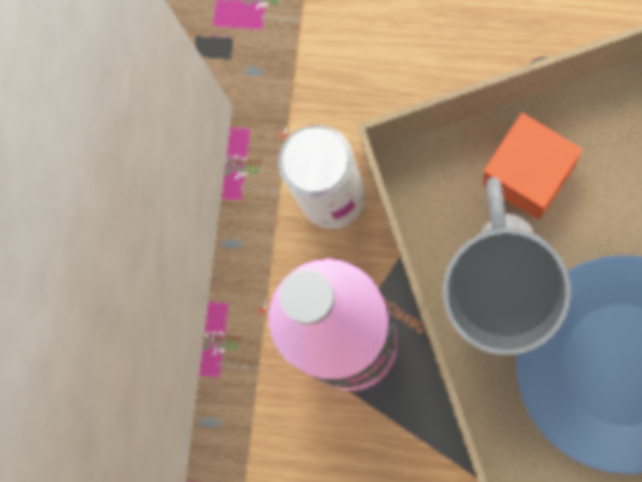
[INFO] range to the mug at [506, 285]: 95 centimetres.
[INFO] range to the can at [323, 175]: 89 centimetres.
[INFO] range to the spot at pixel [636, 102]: 101 centimetres.
